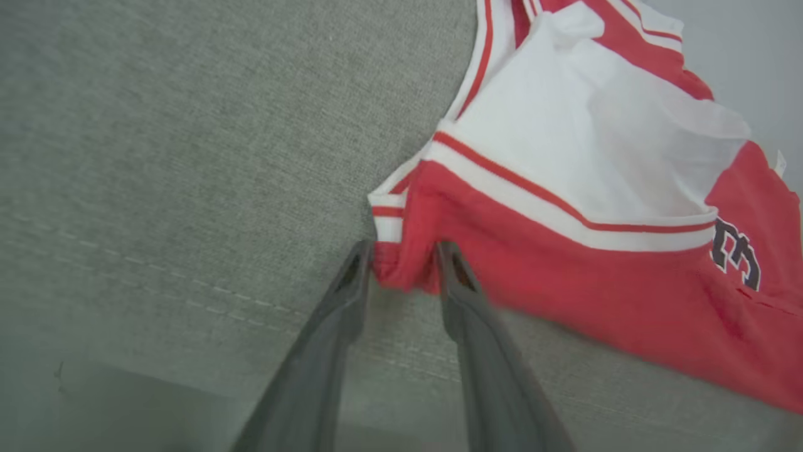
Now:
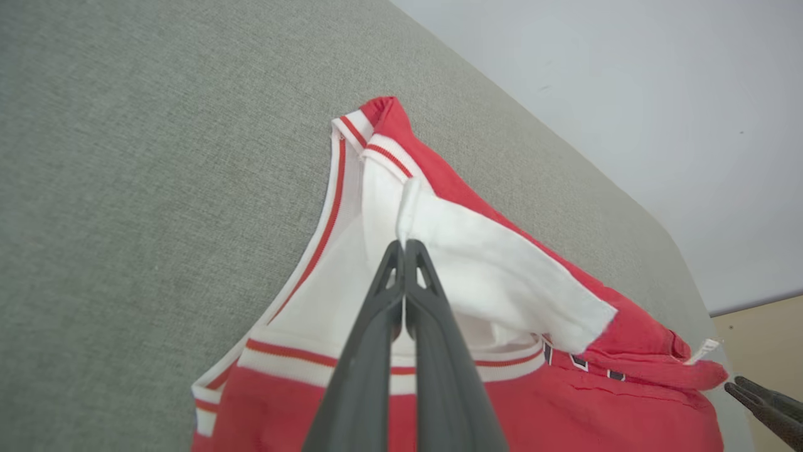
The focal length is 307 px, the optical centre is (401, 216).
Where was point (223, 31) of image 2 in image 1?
out of view
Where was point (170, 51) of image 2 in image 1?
out of view
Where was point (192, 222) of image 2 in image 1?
[358, 4]
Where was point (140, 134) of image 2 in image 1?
out of view
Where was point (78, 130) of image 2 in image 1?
out of view
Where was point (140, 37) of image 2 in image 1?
out of view
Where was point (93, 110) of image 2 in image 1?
out of view
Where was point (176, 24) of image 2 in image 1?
out of view
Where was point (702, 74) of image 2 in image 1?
out of view
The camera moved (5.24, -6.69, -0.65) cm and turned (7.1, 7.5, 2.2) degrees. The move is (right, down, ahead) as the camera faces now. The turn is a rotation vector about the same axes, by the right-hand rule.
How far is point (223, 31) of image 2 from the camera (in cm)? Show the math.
Same point in image 1: out of view, so can't triangulate
Depth by eye ~ 17.0 cm
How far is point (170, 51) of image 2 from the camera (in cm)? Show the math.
Same point in image 1: out of view, so can't triangulate
Depth by eye ~ 14.8 cm
